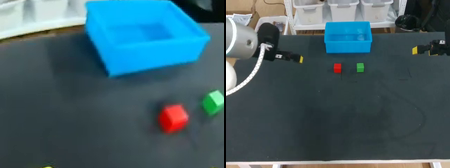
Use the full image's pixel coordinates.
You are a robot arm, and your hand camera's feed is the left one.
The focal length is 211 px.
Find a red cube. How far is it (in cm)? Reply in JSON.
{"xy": [173, 117], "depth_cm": 31.1}
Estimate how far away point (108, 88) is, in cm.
35.9
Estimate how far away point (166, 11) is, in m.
0.51
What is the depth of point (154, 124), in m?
0.33
